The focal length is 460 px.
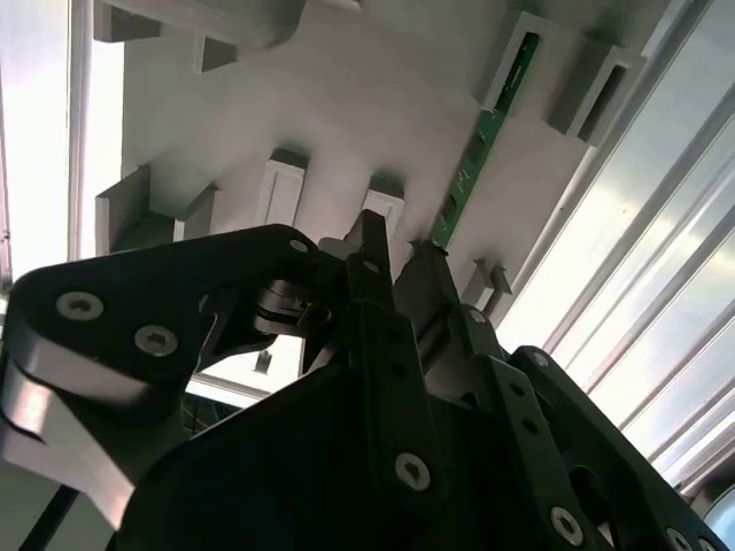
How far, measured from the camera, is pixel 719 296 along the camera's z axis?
0.249 metres

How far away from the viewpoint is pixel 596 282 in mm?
249

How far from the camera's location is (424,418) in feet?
0.248

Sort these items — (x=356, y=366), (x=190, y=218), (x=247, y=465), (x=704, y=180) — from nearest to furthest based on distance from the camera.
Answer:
(x=247, y=465) → (x=356, y=366) → (x=190, y=218) → (x=704, y=180)

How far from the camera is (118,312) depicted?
7.3 cm

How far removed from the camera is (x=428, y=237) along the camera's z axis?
0.228 meters

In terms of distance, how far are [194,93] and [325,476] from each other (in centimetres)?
18.4

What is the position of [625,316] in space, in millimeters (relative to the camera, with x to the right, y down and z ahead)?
(149, 25, 259)

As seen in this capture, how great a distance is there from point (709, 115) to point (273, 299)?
21.2 centimetres

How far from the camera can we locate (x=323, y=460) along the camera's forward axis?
0.227 feet

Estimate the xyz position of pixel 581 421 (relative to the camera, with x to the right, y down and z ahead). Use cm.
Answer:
(4.9, 3.4, 10.2)

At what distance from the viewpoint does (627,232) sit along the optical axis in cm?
23.2

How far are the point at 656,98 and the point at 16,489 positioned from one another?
69.92 inches

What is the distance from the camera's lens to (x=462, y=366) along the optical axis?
0.105 m

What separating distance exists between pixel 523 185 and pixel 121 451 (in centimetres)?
19.7

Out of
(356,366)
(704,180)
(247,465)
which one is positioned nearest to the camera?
(247,465)

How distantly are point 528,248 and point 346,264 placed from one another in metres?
0.144

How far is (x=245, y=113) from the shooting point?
0.662 ft

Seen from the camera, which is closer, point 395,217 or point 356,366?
point 356,366

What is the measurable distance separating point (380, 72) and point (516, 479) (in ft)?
0.550

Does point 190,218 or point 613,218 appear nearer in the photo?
point 190,218

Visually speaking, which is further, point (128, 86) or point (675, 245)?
point (675, 245)

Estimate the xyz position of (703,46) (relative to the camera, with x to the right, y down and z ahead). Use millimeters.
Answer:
(140, -94, 187)
